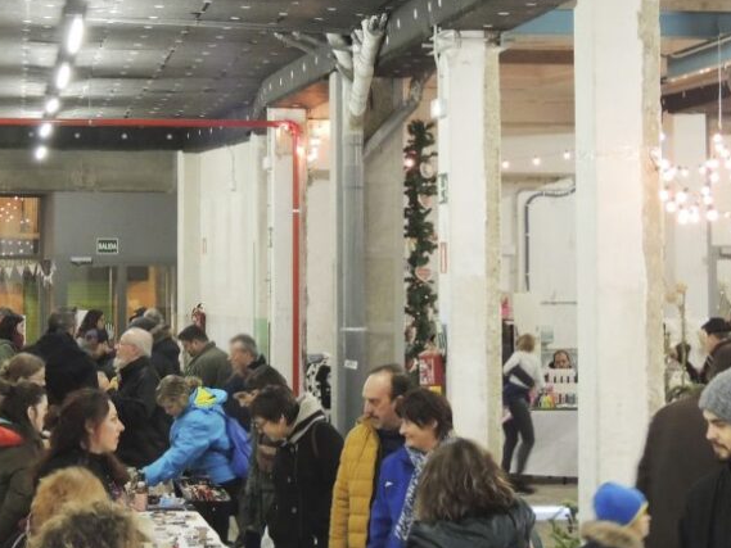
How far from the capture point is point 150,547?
226 inches

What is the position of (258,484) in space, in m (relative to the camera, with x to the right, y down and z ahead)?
(-0.53, 1.04, 8.04)

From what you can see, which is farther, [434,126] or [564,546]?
[434,126]

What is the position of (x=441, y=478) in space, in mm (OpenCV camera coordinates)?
(207, 559, 4486)

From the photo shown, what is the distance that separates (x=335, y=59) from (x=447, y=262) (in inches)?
138

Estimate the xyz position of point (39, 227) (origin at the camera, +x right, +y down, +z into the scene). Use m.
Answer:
(-5.56, -0.79, 27.71)

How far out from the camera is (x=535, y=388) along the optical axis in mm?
14683

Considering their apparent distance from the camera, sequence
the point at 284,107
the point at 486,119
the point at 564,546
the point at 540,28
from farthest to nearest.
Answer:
the point at 284,107, the point at 540,28, the point at 486,119, the point at 564,546

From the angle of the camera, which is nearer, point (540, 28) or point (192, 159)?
point (540, 28)

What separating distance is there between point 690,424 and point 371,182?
10255mm

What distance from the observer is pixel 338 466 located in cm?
711

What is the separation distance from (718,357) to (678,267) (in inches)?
634

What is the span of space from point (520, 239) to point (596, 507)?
19.5 meters

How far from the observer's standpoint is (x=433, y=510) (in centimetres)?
447

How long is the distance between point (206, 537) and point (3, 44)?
10.6 m

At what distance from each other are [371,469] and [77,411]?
1204 mm

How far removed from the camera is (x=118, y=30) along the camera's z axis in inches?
609

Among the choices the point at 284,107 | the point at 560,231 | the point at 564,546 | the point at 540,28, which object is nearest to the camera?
the point at 564,546

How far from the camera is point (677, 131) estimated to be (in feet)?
71.0

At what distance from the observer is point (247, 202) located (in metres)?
22.3

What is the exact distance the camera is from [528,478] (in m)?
15.0

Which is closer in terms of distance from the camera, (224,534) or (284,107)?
(224,534)

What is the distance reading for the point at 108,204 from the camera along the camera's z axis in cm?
2665
